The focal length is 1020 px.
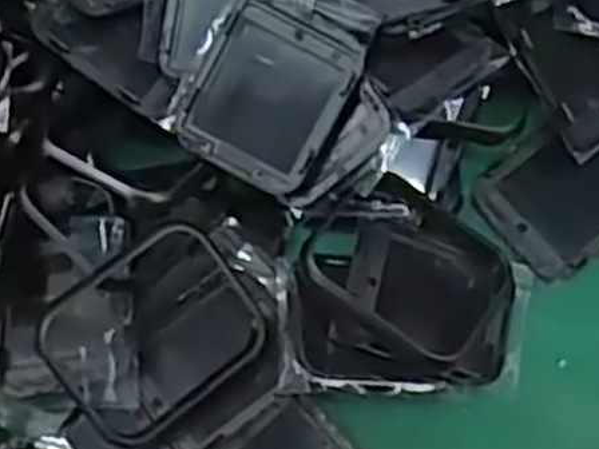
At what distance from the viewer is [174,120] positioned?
234 mm

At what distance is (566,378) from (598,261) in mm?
30

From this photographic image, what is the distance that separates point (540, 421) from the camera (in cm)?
23.9

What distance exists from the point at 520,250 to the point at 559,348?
0.082 ft

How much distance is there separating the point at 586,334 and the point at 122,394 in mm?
109

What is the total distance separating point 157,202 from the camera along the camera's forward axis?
22.4 centimetres

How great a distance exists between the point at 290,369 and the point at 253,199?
0.044 metres

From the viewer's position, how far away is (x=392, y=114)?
22.7 cm

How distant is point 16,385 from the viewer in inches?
8.97

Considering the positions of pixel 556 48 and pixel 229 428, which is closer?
pixel 229 428

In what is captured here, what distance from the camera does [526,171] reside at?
0.835ft

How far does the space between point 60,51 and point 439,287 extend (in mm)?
104

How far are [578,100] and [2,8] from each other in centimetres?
13.9

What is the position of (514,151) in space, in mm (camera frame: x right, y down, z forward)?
(54, -18, 256)

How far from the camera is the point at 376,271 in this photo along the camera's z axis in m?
0.238

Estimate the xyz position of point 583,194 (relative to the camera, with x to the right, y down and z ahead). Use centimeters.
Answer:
(7.0, -0.7, 25.2)

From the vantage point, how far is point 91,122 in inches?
9.98

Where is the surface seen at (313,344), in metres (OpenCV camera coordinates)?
(0.003, 0.027, 0.229)

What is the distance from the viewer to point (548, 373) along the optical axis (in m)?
0.240
